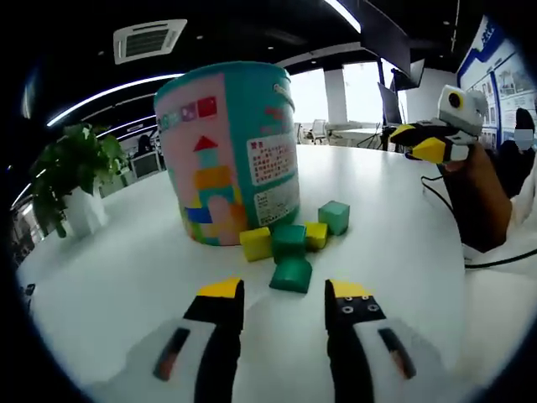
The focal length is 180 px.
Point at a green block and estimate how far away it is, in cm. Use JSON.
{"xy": [291, 276], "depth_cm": 16.3}
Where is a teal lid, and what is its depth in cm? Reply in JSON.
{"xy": [221, 67], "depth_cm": 13.9}
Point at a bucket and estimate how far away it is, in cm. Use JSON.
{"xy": [224, 115], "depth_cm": 16.1}
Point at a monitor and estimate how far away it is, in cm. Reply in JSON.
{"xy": [388, 107], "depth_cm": 85.9}
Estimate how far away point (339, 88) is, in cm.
398.4
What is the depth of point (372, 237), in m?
0.241
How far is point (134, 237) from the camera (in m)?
0.267
